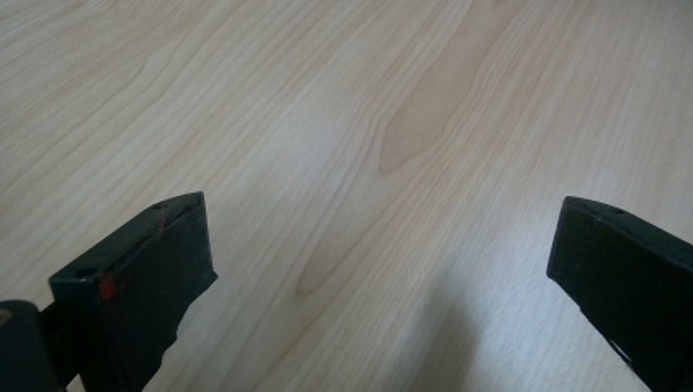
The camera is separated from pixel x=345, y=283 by 12 centimeters.
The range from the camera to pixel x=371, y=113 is 16 centimeters.
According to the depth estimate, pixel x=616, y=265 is 7 centimeters from the camera.
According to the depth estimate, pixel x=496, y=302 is 12 centimeters from the camera.
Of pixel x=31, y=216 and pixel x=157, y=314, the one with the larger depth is pixel x=31, y=216.
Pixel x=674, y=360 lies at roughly 6 centimeters from the camera.
